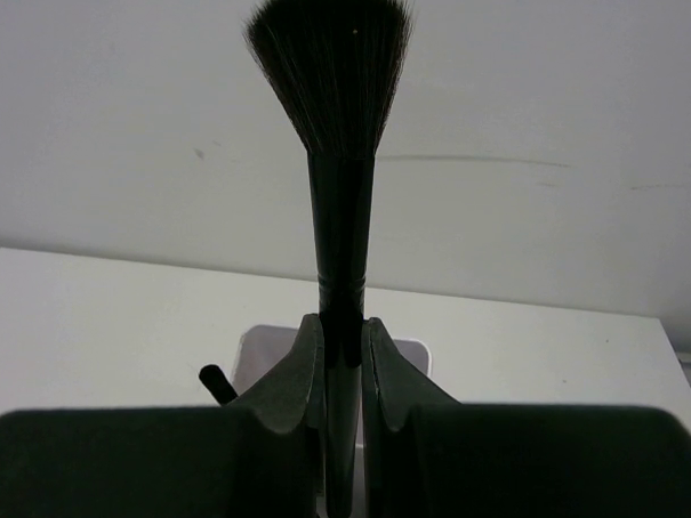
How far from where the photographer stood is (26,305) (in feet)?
1.48

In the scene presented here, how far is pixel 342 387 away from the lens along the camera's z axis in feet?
0.46

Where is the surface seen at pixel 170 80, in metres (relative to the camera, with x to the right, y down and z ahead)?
(-0.143, -0.146, 0.370)

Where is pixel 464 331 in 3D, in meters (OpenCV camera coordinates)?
(0.106, 0.065, 0.399)

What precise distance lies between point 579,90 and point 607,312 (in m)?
0.21

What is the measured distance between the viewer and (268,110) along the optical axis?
36.6cm

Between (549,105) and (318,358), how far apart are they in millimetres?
292

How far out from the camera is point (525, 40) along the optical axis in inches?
11.70

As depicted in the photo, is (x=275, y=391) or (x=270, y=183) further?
(x=270, y=183)

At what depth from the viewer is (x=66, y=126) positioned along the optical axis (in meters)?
0.42

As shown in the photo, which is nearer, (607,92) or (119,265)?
(607,92)

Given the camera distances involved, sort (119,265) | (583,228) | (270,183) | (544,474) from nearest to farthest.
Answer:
(544,474)
(583,228)
(270,183)
(119,265)

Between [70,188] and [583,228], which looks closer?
[583,228]

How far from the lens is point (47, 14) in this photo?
0.36 m

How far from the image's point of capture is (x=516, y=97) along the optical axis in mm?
319

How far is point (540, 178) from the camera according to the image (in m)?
0.35

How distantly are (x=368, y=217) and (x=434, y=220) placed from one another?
0.904 feet

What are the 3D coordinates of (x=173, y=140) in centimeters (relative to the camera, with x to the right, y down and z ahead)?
(-15.3, -10.5, 40.3)

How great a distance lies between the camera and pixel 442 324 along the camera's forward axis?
16.02 inches

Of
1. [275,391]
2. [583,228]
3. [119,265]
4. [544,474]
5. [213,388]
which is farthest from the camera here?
[119,265]

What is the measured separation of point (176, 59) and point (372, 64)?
1.034 ft

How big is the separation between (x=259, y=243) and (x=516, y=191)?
0.24m

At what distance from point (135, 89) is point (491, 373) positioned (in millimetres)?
380
